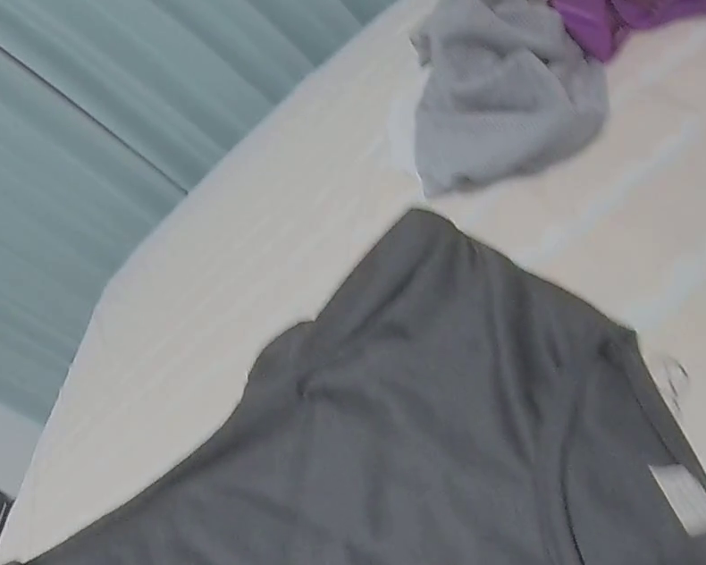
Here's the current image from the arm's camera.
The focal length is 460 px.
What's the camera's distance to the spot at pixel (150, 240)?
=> Estimated at 49.6 inches.
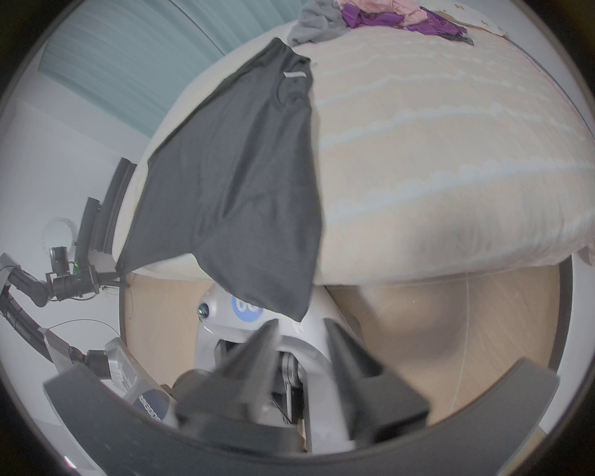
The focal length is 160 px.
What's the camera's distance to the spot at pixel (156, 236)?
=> Estimated at 10.3 inches.
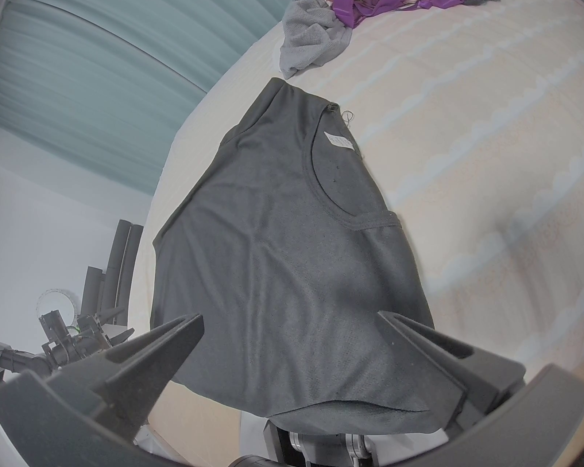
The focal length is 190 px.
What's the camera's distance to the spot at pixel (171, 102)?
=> Estimated at 47.8 inches.
